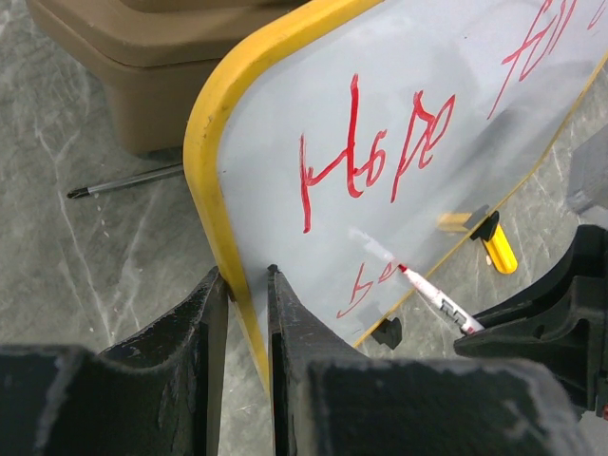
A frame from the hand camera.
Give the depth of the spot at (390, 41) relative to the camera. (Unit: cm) 11.1 centimetres
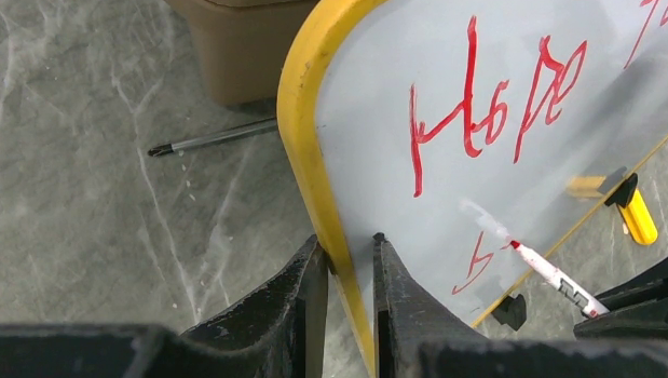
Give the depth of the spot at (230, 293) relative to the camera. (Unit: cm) 30.1 centimetres
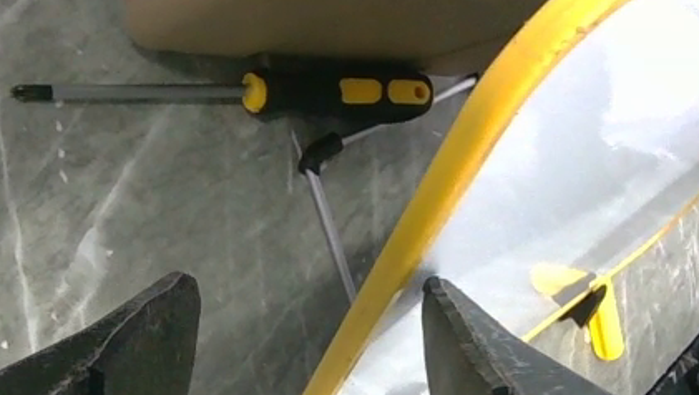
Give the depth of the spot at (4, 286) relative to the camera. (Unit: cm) 26.2 centimetres
